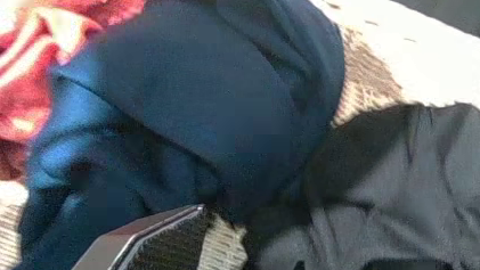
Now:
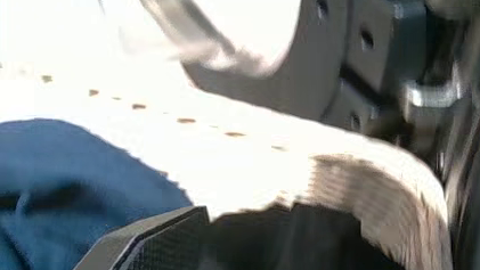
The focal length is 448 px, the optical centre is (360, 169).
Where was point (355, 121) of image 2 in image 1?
out of view
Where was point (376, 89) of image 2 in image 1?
out of view
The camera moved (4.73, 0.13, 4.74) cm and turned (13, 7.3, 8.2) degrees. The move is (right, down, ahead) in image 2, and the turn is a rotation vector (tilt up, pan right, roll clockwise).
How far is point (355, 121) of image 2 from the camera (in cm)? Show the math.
Match in image 1: out of view, so can't triangulate
Depth: about 21.6 cm
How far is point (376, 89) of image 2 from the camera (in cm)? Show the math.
Match in image 1: out of view, so can't triangulate
Depth: about 19.7 cm
